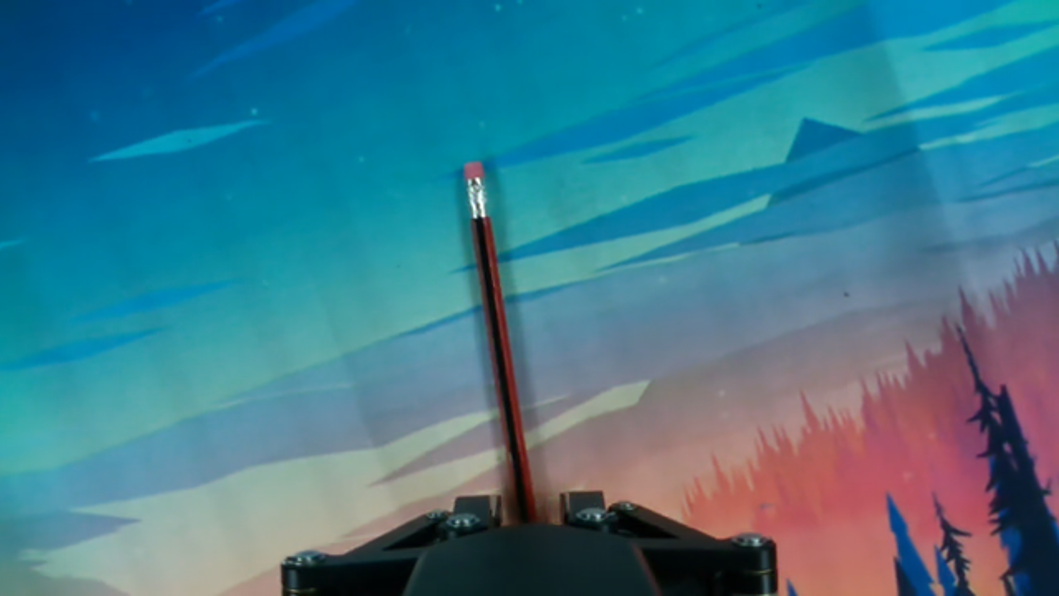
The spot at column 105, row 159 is 0.0 inches above the work surface.
